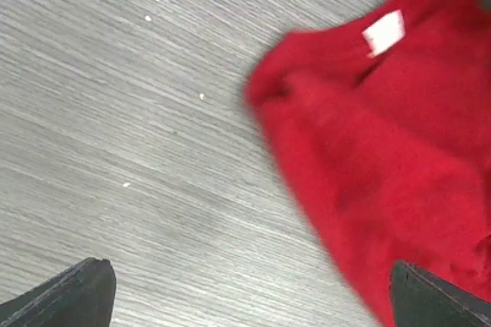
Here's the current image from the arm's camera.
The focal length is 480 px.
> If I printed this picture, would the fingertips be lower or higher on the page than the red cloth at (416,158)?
Lower.
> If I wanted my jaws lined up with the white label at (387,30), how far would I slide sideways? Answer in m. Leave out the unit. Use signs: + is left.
-0.095
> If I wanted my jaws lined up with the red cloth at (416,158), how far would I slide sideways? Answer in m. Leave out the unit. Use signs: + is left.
-0.114
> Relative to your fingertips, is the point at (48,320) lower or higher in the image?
Lower.
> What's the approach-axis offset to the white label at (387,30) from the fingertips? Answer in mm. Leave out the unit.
237
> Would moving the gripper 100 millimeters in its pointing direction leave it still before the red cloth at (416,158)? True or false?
True.
